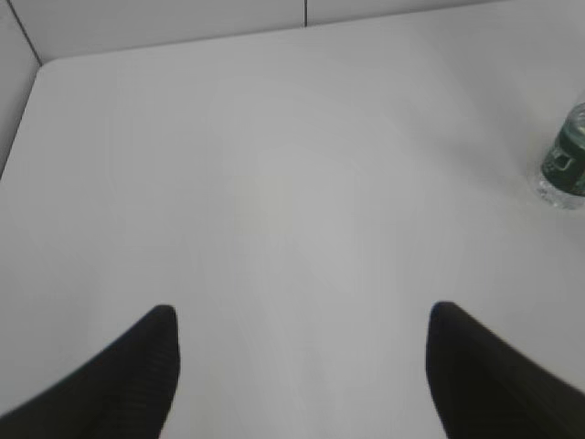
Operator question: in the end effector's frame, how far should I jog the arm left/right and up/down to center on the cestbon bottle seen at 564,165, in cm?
23.6 right, 3.4 down
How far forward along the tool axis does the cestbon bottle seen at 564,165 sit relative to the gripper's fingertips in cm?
29.1
